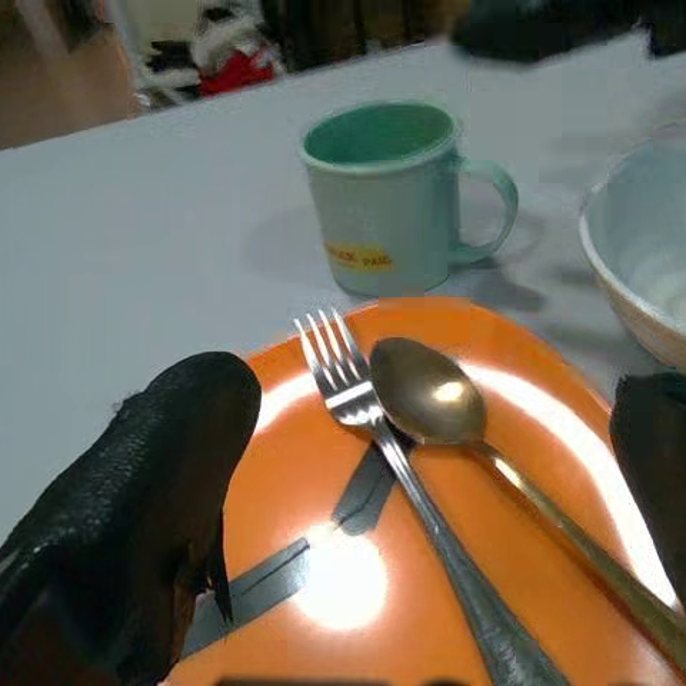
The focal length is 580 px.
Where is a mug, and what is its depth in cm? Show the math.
Position in the image: (399, 217)
Opposite edges: (318, 217), (504, 170)
Size in pixels = sqrt((504 - 318)^2 + (217 - 170)^2) = 192 px
Actual size: about 9.2 cm
Distance = focal length * actual size / size in pixels = 580 * 9.2 / 192 = 27.8 cm
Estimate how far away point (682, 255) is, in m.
0.26
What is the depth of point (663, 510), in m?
0.09
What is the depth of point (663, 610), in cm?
16.3
